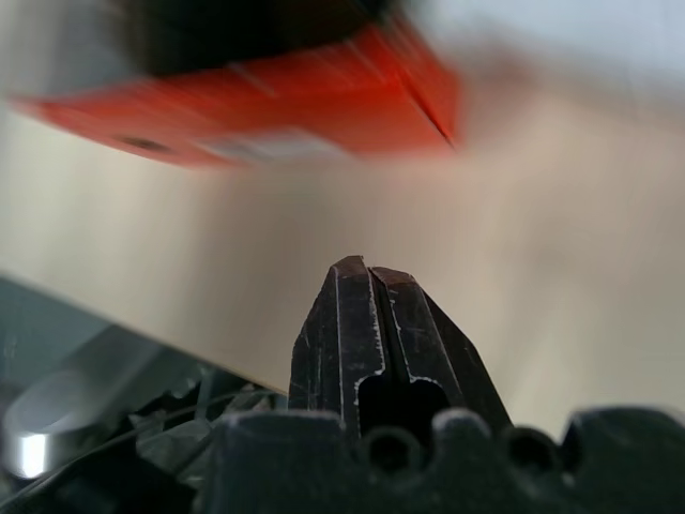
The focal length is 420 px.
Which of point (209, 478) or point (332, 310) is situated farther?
point (332, 310)

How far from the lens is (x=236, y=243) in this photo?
0.695 ft

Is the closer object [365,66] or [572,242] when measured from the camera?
[365,66]

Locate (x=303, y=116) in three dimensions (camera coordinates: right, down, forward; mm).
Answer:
(-10, -42, 127)

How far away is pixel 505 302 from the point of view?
0.16 m

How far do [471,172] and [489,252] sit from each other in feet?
0.10

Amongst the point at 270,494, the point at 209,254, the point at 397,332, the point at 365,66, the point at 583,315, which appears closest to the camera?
the point at 270,494

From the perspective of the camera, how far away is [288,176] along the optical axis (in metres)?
0.20

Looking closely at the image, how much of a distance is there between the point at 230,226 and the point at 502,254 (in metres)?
0.13

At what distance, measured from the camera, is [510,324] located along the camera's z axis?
157 mm

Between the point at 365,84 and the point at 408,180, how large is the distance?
7.6 centimetres

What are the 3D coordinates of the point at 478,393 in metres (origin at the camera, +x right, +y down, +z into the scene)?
(0.021, 0.020, 0.061)

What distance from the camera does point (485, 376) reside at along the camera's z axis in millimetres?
64

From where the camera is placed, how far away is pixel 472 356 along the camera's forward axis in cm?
6.7

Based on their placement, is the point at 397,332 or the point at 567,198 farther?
the point at 567,198

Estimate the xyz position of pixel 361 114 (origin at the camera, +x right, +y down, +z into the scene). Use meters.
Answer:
(0.007, -0.041, 0.124)

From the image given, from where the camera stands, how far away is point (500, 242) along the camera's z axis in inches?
6.32

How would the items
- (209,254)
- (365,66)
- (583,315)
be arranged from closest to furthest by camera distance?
(365,66) < (583,315) < (209,254)

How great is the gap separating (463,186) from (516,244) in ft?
0.10

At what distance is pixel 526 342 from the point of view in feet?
0.51

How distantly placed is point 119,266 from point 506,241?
8.31 inches

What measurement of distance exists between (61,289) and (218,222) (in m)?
0.14

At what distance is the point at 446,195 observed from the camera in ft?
0.56
